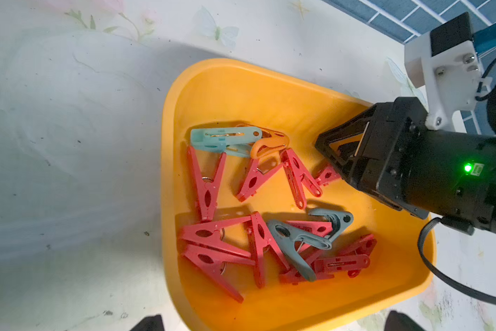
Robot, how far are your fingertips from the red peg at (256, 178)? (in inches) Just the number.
5.0
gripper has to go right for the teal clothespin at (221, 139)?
no
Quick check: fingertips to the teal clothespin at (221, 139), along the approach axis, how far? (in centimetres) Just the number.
12.5
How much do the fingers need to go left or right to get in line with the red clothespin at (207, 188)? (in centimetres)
left by 5.1
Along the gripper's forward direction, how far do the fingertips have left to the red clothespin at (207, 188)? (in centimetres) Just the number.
9.8
